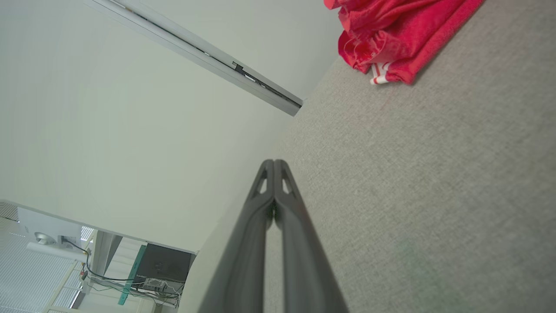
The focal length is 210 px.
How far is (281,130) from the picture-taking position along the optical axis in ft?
2.493

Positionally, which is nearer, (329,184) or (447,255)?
(447,255)

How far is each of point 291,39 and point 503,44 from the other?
54.1 cm

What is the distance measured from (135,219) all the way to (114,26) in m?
0.819

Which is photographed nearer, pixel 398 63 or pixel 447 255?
pixel 447 255

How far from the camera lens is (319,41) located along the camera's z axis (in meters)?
0.612

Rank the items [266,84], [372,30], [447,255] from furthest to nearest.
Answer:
[266,84]
[372,30]
[447,255]

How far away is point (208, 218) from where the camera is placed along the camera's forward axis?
3.357ft

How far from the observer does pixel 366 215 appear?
17.5cm

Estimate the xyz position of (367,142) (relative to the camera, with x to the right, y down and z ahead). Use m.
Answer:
(0.088, -0.010, 0.206)

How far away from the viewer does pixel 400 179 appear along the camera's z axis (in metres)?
0.163

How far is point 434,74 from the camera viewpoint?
174 mm

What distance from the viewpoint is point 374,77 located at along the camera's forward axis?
236mm

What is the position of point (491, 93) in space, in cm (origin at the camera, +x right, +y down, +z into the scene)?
(14.0, -3.8, 13.2)

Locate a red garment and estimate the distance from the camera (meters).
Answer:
(395, 34), 0.197 meters

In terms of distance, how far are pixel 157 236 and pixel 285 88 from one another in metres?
0.974

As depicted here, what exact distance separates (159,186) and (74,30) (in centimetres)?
57.6

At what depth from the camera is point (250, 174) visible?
875mm
